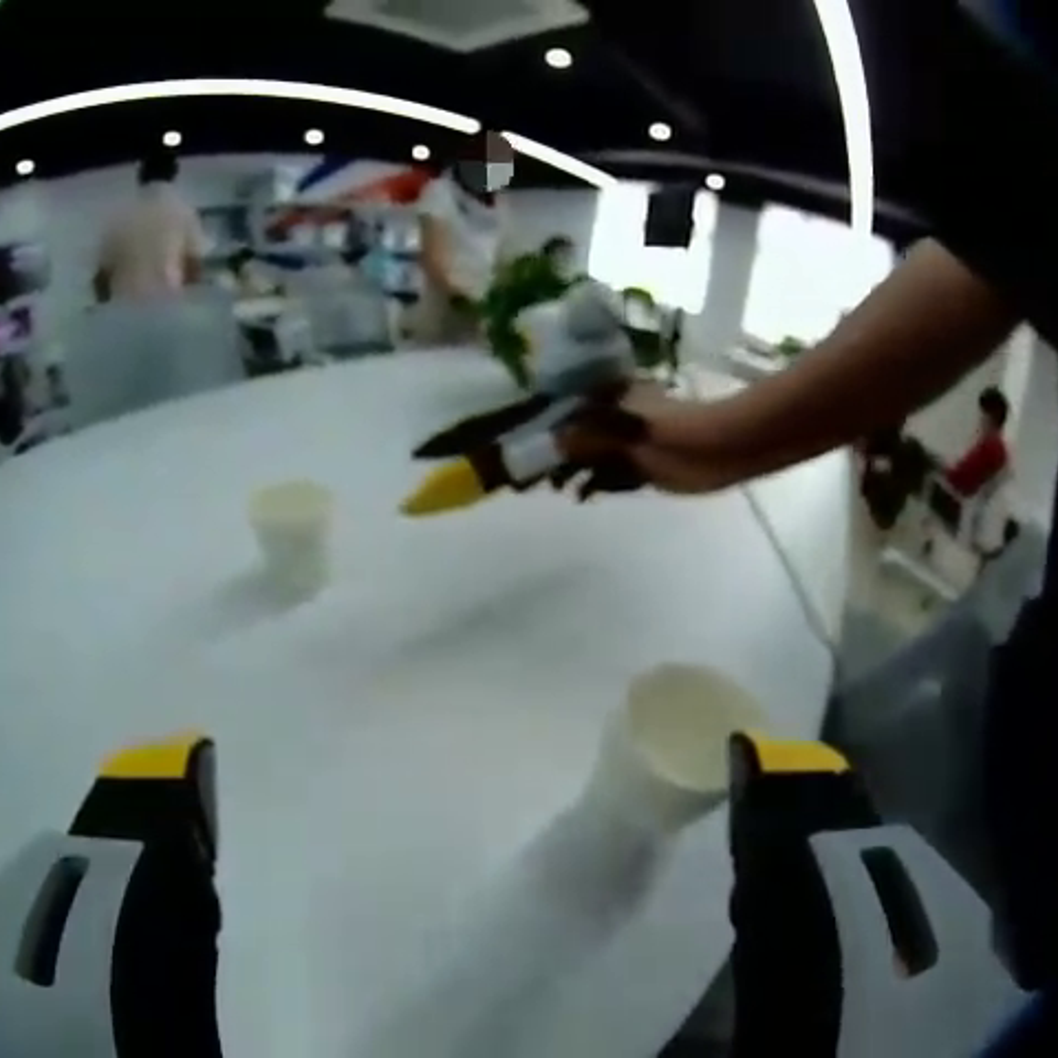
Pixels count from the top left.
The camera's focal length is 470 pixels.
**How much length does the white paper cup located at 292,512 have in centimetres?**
10.1

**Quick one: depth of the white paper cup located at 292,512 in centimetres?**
36.0

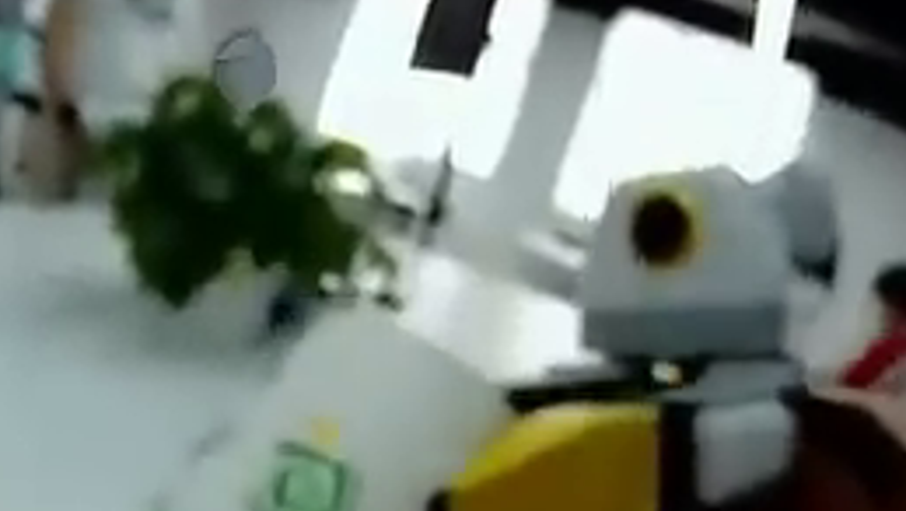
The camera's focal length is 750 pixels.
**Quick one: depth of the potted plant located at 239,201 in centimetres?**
76.1

